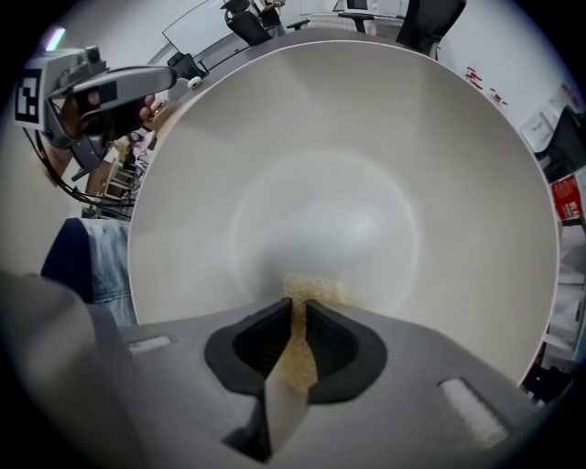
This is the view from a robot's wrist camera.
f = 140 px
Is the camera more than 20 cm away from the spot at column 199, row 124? No.
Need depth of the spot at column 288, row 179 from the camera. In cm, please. 13.7 cm.
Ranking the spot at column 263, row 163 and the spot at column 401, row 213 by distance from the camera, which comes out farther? The spot at column 263, row 163.
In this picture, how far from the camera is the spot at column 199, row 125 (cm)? 10.7 cm.
